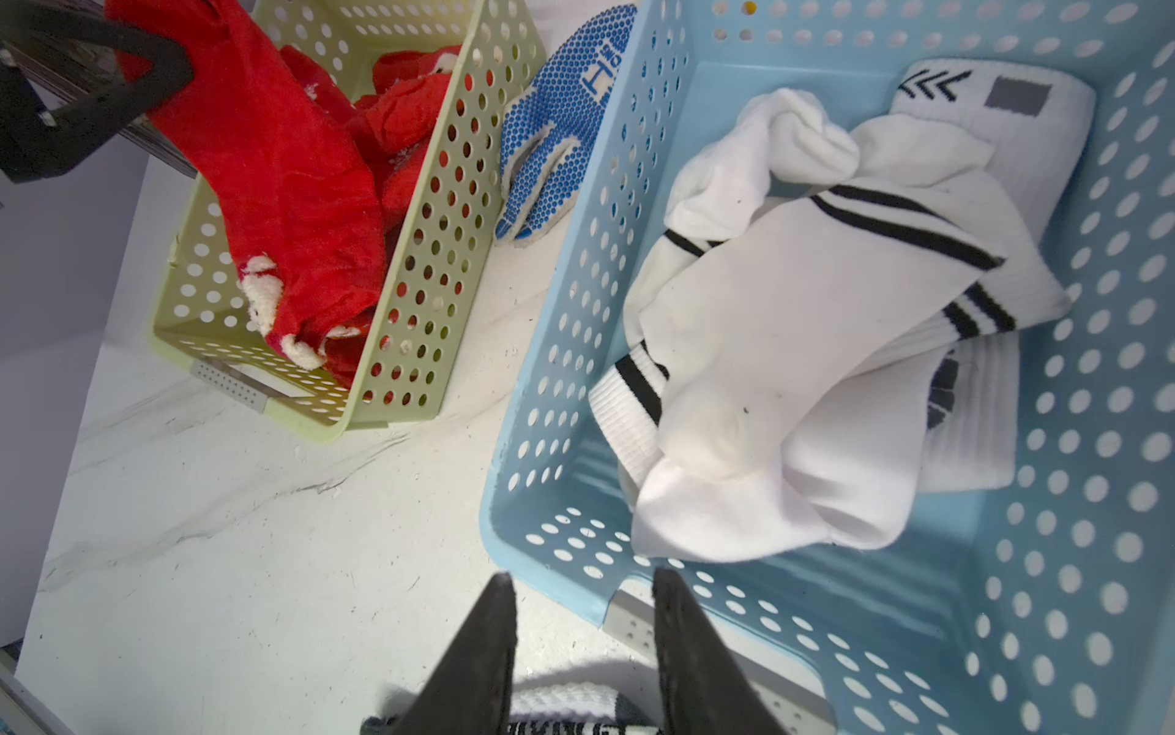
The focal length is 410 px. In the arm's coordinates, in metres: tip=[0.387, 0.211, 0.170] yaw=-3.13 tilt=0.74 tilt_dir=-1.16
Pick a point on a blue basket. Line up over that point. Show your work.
Blue basket: at (1005, 623)
Where the gripper would land: (654, 525)
Gap right in the image ≈ 0.130 m
Gap up in the image ≈ -0.029 m
Image right, in the arm's axes = (cos(yaw), sin(yaw)) = (cos(-3.13), sin(-3.13)) = (-1.000, -0.012)
Image up, in the arm's axes = (-sin(yaw), cos(yaw)) = (0.012, -1.000)
Move = gap right × image right + gap up × image up = 0.130 × (-1.000, -0.012) + (-0.029) × (0.012, -1.000) = (-0.130, 0.027) m
New position = tip + move = (0.387, 0.211) + (-0.130, 0.027) = (0.257, 0.238) m
Length of the move = √((-0.130)² + 0.027²) = 0.133 m
Lined up before the move (within 0.02 m)? 0.133 ≥ 0.02, so no
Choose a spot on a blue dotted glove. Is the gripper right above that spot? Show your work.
Blue dotted glove: at (557, 113)
Where the gripper would land: (654, 525)
Gap right in the image ≈ -0.066 m
Gap up in the image ≈ 0.245 m
Image right, in the arm's axes = (cos(yaw), sin(yaw)) = (cos(-3.13), sin(-3.13)) = (-1.000, -0.012)
Image up, in the arm's axes = (-sin(yaw), cos(yaw)) = (0.012, -1.000)
Move = gap right × image right + gap up × image up = -0.066 × (-1.000, -0.012) + 0.245 × (0.012, -1.000) = (0.069, -0.244) m
New position = tip + move = (0.387, 0.211) + (0.069, -0.244) = (0.456, -0.033) m
Length of the move = √(0.069² + (-0.244)²) = 0.254 m
Lined up (within 0.02 m)? 0.254 ≥ 0.02, so no
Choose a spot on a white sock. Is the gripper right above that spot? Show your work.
White sock: at (785, 141)
Where the gripper would land: (654, 525)
Gap right in the image ≈ 0.069 m
Gap up in the image ≈ 0.169 m
Image right, in the arm's axes = (cos(yaw), sin(yaw)) = (cos(-3.13), sin(-3.13)) = (-1.000, -0.012)
Image up, in the arm's axes = (-sin(yaw), cos(yaw)) = (0.012, -1.000)
Move = gap right × image right + gap up × image up = 0.069 × (-1.000, -0.012) + 0.169 × (0.012, -1.000) = (-0.067, -0.170) m
New position = tip + move = (0.387, 0.211) + (-0.067, -0.170) = (0.320, 0.041) m
Length of the move = √((-0.067)² + (-0.170)²) = 0.183 m
Lined up (within 0.02 m)? 0.183 ≥ 0.02, so no
